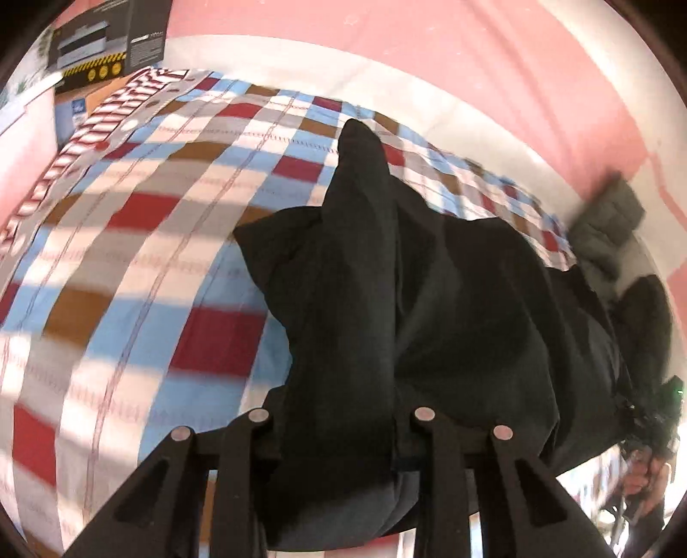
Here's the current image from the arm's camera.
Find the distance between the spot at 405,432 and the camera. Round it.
Approximately 8 cm
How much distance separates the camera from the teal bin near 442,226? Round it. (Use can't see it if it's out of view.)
can't see it
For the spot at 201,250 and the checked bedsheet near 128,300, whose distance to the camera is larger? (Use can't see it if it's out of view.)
The spot at 201,250
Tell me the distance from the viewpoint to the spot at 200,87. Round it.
Approximately 39 cm
